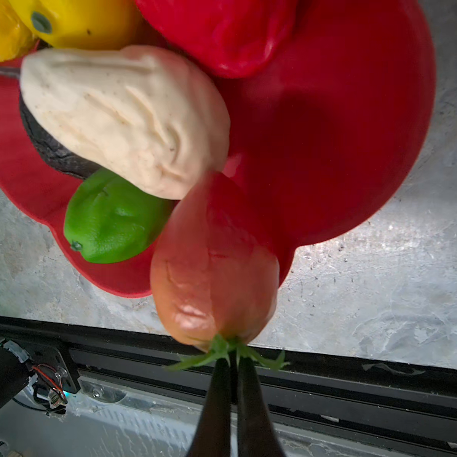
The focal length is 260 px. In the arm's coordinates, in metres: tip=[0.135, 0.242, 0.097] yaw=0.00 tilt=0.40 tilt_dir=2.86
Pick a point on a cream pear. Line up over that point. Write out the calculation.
Cream pear: pixel (127, 119)
Where the gripper would land: (281, 256)
Gap right in the picture ≈ -0.051 m
Gap up in the picture ≈ 0.081 m
Picture right, in the arm's axes = (cos(yaw), sin(yaw)) = (cos(0.00), sin(0.00)) = (1.000, 0.000)
Picture up, in the arm's axes = (-sin(yaw), cos(yaw)) = (0.000, 1.000)
Move = gap right × picture right + gap up × picture up = -0.051 × (1.000, 0.000) + 0.081 × (0.000, 1.000) = (-0.051, 0.081) m
New position = tip + move = (0.135, 0.242) + (-0.051, 0.081) = (0.084, 0.323) m
Distance to move = √((-0.051)² + 0.081²) = 0.096 m
Lined up to begin with (within 0.02 m)? 0.096 ≥ 0.02, so no
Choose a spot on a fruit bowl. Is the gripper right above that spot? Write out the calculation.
Fruit bowl: pixel (332, 119)
Where the gripper would land: (281, 256)
Gap right in the picture ≈ 0.023 m
Gap up in the picture ≈ 0.081 m
Picture right, in the arm's axes = (cos(yaw), sin(yaw)) = (cos(0.00), sin(0.00)) = (1.000, 0.000)
Picture up, in the arm's axes = (-sin(yaw), cos(yaw)) = (0.000, 1.000)
Move = gap right × picture right + gap up × picture up = 0.023 × (1.000, 0.000) + 0.081 × (0.000, 1.000) = (0.023, 0.081) m
New position = tip + move = (0.135, 0.242) + (0.023, 0.081) = (0.158, 0.323) m
Distance to move = √(0.023² + 0.081²) = 0.084 m
Lined up (within 0.02 m)? 0.084 ≥ 0.02, so no
